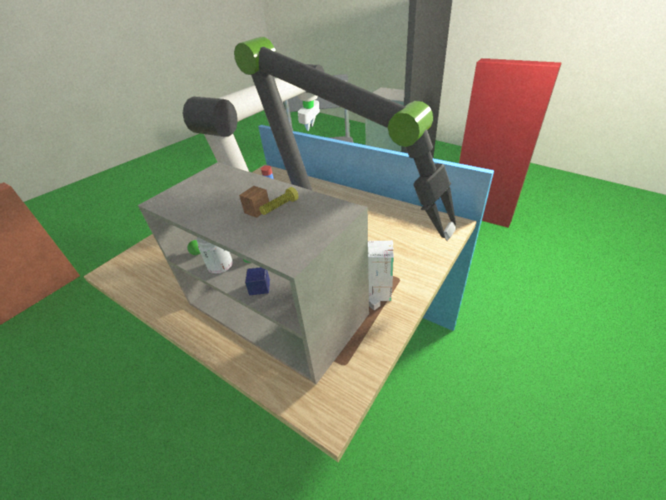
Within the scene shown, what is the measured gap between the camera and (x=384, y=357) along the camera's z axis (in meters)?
0.83

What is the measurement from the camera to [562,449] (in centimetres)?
123.4

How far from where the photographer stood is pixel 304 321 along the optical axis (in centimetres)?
64.9

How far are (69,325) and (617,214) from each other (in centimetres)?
334.0

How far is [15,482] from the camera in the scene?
4.221 ft

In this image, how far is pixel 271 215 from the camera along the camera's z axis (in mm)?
721

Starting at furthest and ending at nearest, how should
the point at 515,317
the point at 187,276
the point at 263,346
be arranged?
1. the point at 515,317
2. the point at 187,276
3. the point at 263,346

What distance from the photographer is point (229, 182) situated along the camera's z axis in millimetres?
848

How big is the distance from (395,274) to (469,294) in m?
0.94

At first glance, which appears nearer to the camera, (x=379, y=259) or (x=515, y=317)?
(x=379, y=259)

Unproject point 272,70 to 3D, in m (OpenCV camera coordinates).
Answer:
(-0.153, -0.454, 0.873)

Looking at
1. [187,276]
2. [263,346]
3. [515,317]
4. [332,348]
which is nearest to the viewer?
[332,348]

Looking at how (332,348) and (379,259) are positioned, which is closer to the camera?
(332,348)

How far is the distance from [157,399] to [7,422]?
633mm

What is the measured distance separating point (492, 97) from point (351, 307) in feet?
5.24

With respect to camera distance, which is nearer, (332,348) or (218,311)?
(332,348)

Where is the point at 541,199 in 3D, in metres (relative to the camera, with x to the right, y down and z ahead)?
(1.463, -0.353, 2.419)

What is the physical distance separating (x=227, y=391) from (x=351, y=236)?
3.744 feet

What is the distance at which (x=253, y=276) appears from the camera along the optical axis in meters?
0.76

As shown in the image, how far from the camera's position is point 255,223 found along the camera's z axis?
0.70 m

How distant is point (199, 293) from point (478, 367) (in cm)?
119.3

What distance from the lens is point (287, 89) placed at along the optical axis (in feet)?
4.01

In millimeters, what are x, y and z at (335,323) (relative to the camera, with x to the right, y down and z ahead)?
(7, 166, 775)
